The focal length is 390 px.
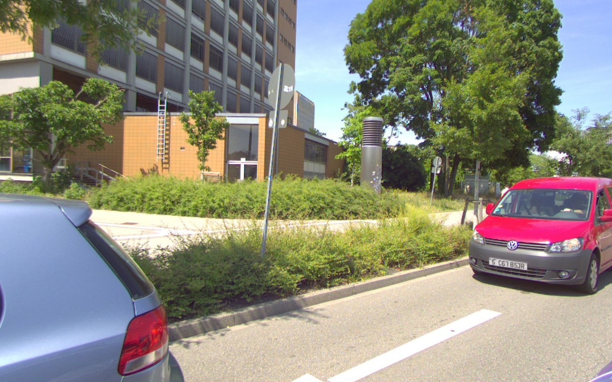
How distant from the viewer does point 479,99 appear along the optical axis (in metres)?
10.8

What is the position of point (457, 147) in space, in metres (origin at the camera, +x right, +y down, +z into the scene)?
(4.20, -1.15, 11.06)

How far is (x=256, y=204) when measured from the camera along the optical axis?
14.1m

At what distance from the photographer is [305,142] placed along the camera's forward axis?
94.2 feet

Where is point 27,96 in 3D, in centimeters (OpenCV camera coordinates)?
(-1396, -456, 1888)

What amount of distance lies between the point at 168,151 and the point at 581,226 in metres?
21.5

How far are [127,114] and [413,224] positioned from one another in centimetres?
2125

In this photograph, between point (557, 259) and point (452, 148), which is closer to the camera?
point (557, 259)

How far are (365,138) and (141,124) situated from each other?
47.1ft

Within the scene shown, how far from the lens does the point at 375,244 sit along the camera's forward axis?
21.8 ft

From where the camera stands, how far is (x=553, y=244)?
233 inches

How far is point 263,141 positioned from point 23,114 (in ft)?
40.4

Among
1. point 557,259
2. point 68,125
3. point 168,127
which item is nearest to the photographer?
point 557,259

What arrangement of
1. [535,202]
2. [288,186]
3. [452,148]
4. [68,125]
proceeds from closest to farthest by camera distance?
[535,202]
[452,148]
[288,186]
[68,125]

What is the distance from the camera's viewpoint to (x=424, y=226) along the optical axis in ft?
28.1

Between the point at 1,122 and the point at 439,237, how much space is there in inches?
819

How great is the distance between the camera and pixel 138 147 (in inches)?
937

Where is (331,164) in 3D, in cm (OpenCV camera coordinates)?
(225, -226, 3450)

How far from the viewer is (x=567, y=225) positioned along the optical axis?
6.10 meters

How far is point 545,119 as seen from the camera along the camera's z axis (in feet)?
101

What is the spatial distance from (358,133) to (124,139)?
47.4 ft

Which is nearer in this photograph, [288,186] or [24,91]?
[288,186]

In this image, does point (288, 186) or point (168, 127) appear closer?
point (288, 186)
